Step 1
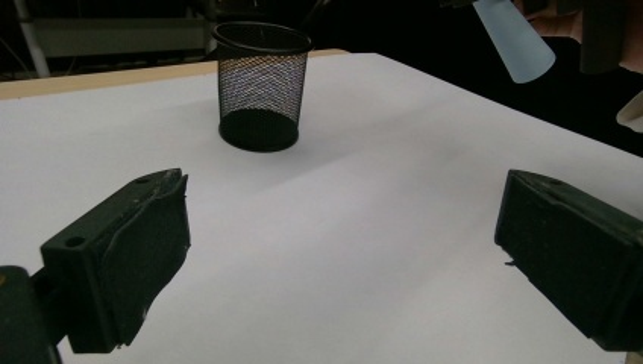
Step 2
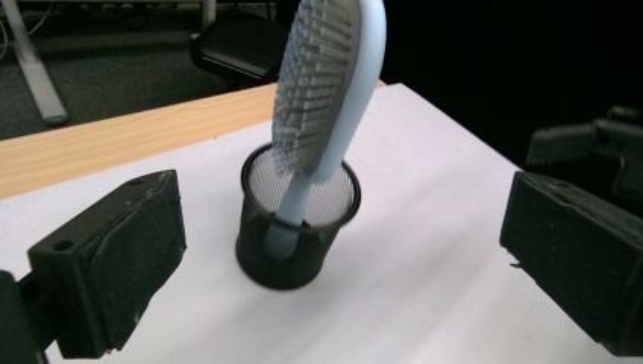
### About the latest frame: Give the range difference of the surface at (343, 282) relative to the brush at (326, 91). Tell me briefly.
Roughly 5.5 in farther from the camera.

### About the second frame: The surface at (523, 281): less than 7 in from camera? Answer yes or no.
No.

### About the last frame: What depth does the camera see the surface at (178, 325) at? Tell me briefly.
9.6 in from the camera.

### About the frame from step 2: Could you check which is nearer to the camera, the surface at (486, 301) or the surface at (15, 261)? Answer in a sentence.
It looks like the surface at (15, 261) is nearer.

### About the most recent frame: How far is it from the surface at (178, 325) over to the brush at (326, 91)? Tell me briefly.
roughly 8.0 in

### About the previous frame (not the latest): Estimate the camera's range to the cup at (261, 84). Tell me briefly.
Roughly 11.0 in.

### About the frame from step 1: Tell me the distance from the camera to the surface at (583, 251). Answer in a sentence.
The camera is 2.5 in from the surface at (583, 251).

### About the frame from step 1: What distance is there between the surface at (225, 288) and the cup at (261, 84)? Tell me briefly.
Best guess: 6.6 in.

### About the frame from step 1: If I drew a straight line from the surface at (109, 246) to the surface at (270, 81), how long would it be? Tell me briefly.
Just about 9.4 in.

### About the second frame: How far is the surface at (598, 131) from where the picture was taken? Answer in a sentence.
It's 8.9 in away.

